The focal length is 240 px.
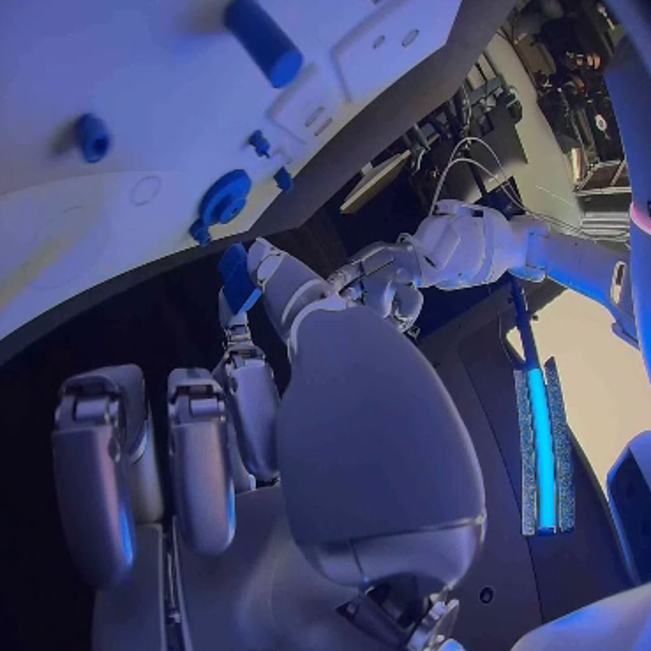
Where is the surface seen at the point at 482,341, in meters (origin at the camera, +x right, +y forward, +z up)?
(1.644, 2.215, -0.108)

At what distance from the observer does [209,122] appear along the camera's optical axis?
0.12 m

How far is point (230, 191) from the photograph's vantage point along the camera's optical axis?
20.2 cm

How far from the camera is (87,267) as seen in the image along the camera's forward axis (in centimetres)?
11.6

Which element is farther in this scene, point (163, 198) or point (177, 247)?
point (177, 247)

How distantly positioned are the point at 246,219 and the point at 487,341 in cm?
256.7

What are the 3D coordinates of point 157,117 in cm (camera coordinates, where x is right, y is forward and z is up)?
(-8.3, 8.7, 9.0)

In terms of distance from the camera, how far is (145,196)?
0.13 metres

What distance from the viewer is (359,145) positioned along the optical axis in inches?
17.38

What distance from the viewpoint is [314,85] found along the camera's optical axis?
158 mm

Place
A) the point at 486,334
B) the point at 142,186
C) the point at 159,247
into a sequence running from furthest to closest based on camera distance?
the point at 486,334
the point at 159,247
the point at 142,186

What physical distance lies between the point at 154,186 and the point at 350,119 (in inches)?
9.95

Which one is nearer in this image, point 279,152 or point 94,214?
point 94,214

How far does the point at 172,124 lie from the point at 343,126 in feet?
0.80

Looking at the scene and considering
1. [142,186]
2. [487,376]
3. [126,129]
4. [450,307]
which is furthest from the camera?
[450,307]

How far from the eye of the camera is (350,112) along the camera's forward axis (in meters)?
0.25

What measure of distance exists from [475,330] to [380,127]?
8.356 ft

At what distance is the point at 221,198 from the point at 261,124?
6.8 cm

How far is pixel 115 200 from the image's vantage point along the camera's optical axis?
0.339 feet

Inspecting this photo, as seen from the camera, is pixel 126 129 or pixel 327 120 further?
pixel 327 120

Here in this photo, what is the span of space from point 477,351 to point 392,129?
88.14 inches

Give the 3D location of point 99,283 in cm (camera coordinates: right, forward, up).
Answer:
(-18.6, 14.0, 3.3)

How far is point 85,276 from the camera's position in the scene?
0.12 metres
